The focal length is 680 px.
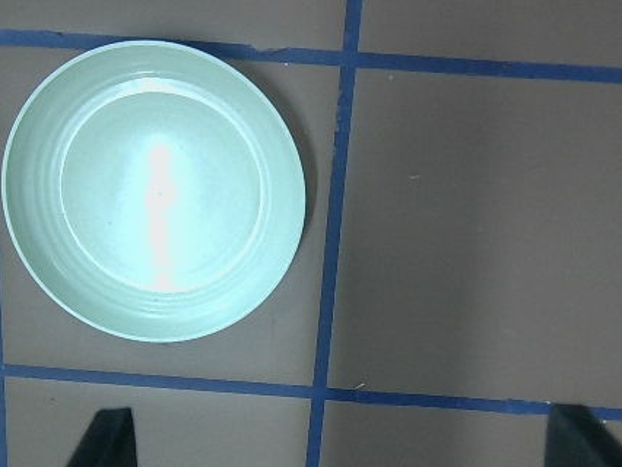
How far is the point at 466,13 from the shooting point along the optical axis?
17.24 inches

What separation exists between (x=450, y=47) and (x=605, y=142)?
0.394 ft

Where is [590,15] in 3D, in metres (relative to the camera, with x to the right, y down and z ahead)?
(0.175, -0.137, 0.438)

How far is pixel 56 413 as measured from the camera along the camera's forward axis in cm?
50.2

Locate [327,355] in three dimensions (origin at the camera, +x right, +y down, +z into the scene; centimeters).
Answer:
(1.2, 8.8, 49.0)

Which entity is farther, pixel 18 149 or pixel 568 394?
pixel 568 394

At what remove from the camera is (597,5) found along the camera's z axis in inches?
17.20

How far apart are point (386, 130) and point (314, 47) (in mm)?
71

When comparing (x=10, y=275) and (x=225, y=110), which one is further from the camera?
(x=10, y=275)

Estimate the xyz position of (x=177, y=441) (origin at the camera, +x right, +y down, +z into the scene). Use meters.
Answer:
(-0.101, 0.157, 0.507)

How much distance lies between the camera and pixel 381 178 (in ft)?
1.51

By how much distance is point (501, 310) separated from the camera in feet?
1.58

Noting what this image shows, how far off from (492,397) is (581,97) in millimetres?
217

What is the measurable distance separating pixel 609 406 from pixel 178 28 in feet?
1.31

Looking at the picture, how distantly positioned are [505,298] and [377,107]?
0.16 meters

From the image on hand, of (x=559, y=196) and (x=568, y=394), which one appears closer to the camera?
(x=559, y=196)

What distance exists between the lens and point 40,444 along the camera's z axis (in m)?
0.51

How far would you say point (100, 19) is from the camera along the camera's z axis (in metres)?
0.44

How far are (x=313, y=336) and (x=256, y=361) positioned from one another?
0.150ft

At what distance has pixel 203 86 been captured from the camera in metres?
0.43

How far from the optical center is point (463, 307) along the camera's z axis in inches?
18.95
